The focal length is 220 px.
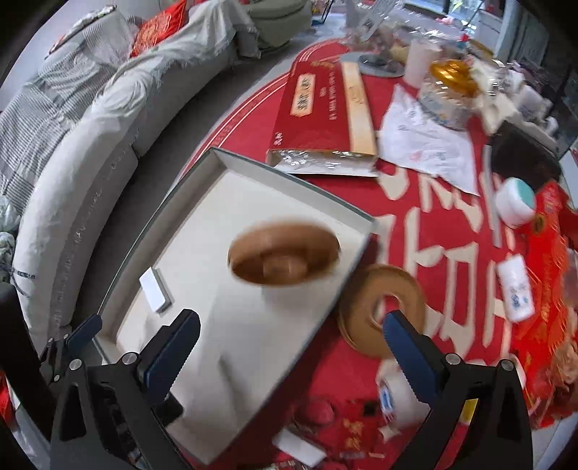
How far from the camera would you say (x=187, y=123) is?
3.153 feet

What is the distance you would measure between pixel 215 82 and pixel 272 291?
1.499m

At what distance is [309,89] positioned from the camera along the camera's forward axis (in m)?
0.279

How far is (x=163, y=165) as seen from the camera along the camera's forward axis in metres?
0.870

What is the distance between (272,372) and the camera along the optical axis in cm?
17.8

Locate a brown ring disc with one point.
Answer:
(285, 255)

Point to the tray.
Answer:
[289, 174]

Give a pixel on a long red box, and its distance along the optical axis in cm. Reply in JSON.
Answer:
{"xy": [322, 109], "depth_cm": 25.8}

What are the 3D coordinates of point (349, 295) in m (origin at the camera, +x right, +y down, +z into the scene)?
(0.051, 0.042, 0.189)

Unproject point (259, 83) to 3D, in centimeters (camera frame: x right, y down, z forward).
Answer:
(-18.6, -96.1, 104.4)

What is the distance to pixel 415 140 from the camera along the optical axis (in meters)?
0.245

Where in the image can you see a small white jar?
(515,203)

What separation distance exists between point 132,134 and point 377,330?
956 mm

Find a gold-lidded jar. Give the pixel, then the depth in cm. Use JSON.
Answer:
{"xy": [448, 90], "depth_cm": 20.2}

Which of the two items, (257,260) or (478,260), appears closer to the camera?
(257,260)

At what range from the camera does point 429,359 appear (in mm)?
64

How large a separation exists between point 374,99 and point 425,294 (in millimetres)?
307

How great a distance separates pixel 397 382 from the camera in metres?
0.132

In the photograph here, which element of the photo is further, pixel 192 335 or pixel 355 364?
pixel 355 364

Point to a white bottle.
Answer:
(517,293)

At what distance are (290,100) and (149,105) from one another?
0.747 m

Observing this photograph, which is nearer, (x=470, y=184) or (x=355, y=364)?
(x=355, y=364)

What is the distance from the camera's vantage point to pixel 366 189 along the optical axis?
233 mm
